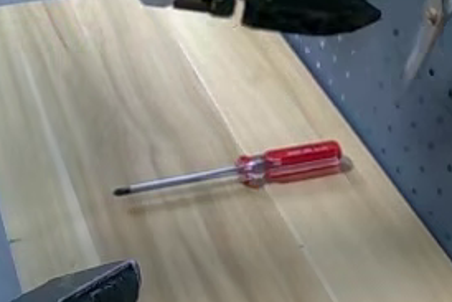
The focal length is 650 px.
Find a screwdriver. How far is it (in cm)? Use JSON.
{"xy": [287, 164], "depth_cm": 52.5}
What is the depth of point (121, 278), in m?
0.10
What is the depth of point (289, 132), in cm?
55.8
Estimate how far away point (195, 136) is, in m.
0.54
